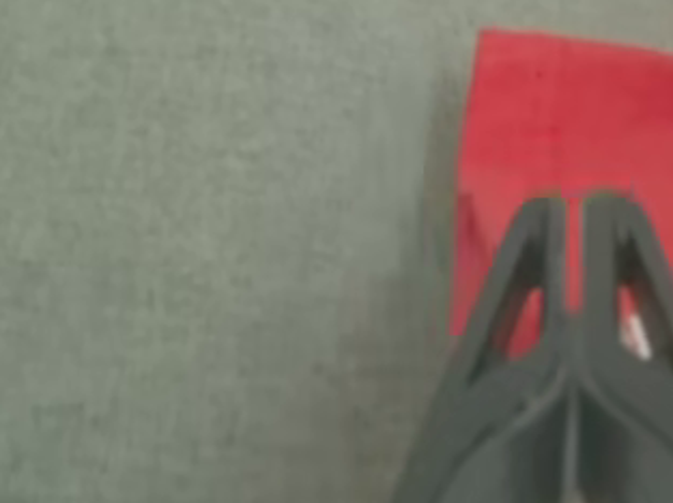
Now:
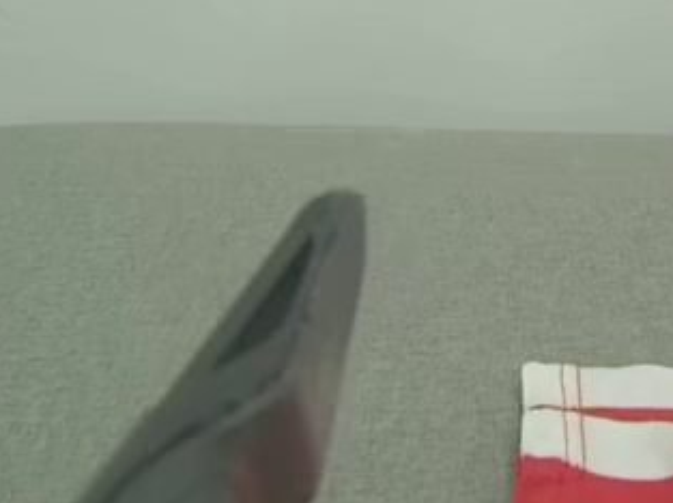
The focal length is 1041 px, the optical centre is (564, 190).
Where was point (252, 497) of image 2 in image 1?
on the gripper
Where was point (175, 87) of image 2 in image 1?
out of view
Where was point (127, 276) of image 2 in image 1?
out of view
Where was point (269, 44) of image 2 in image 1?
out of view
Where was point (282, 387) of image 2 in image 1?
on the gripper
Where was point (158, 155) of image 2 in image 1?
out of view
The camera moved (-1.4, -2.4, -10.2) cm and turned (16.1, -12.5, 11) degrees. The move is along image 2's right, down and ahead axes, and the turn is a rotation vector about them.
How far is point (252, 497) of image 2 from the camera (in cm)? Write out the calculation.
Same point in image 1: it moves with the camera, so can't triangulate
Depth by eye ≈ 8.0 cm
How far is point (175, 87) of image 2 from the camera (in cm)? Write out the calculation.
Same point in image 1: out of view, so can't triangulate
Depth by eye ≈ 62.3 cm
